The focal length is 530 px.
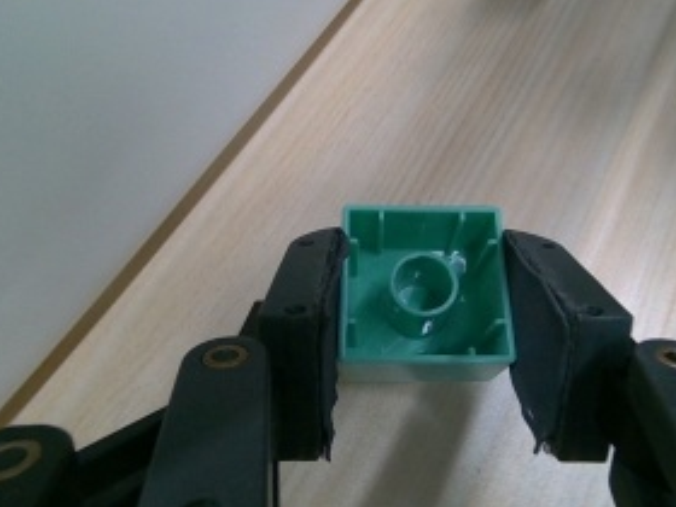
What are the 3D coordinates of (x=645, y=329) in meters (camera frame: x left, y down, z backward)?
(-0.076, 0.019, -0.123)

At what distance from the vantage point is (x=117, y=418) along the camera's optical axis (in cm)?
11.6

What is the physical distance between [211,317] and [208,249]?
0.018m

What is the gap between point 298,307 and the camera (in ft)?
0.246

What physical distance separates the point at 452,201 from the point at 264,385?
8.8 cm

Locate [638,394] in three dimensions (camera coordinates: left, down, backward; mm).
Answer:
(-37, 17, -62)

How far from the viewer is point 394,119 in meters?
0.150

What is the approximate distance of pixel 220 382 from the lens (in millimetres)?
66

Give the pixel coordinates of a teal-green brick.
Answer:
(423, 305)

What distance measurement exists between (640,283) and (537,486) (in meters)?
0.058

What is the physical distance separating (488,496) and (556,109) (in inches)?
4.29

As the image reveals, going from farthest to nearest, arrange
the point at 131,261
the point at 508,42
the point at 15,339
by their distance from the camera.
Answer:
1. the point at 508,42
2. the point at 131,261
3. the point at 15,339

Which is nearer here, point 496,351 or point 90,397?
point 496,351

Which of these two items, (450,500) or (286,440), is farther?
(450,500)

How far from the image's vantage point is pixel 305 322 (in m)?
0.072

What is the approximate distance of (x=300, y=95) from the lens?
153 millimetres

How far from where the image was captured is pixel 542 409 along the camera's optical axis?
2.98 inches

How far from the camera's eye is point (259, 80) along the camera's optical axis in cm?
13.4
